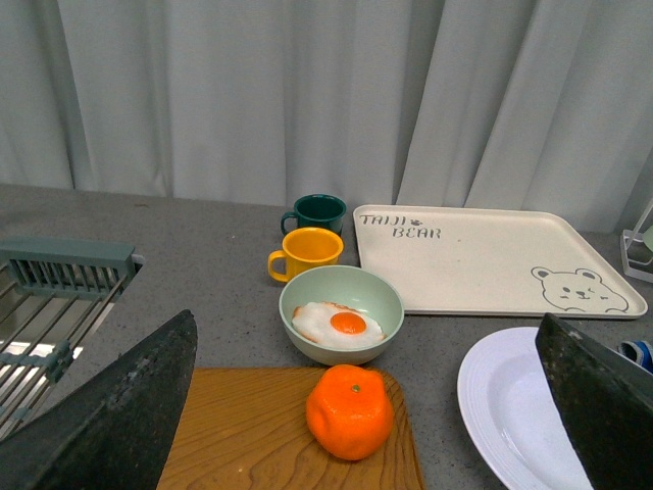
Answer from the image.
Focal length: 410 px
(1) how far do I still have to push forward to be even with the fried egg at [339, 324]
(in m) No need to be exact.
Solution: 0.27m
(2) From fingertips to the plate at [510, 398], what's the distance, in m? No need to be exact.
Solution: 0.37m
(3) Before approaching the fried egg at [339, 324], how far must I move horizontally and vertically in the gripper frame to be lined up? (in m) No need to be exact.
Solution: right by 0.01m and down by 0.23m
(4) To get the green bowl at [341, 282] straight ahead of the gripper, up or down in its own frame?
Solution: down
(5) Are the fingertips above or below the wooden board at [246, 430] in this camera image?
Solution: above
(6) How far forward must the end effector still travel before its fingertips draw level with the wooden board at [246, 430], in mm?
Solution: 152mm
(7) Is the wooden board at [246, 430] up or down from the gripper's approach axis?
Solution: down
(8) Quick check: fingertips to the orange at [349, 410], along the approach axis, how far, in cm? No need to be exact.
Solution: 13cm
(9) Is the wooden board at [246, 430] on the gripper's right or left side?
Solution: left
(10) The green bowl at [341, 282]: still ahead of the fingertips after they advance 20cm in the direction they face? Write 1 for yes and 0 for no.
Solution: 1
